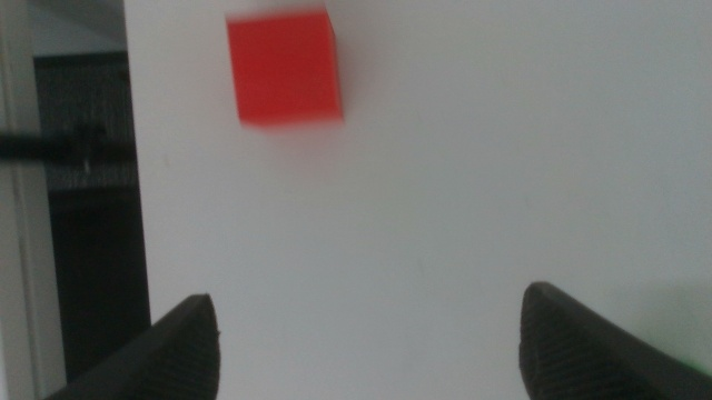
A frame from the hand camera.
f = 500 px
fingertip approach offset of the red cube @ (283,43):
15.4 cm.
the red cube @ (283,43) vertical misalignment, end effector frame:
Up: 5.1 cm.
the red cube @ (283,43) side-to-side offset relative to the gripper:
Left: 3.9 cm.
